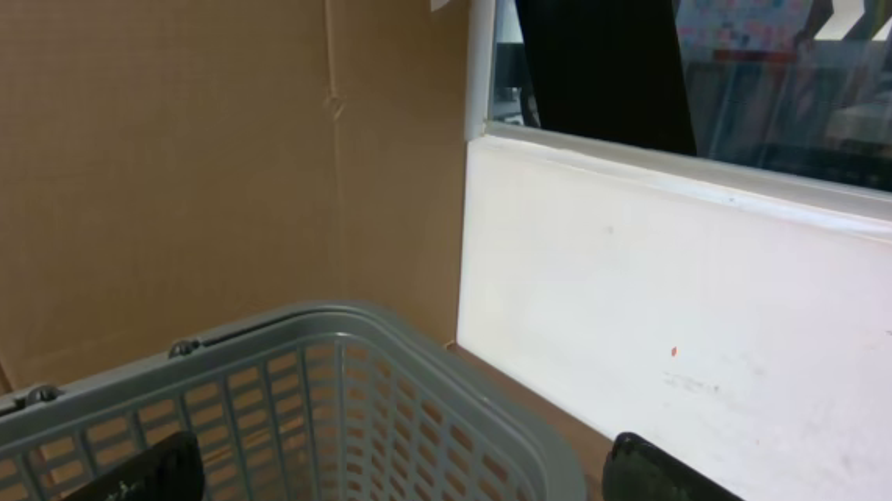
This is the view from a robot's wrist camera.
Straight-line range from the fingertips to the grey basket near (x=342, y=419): 41.5 centimeters.
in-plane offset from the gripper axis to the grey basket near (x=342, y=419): 5.6 centimeters left, 26.6 centimeters down.
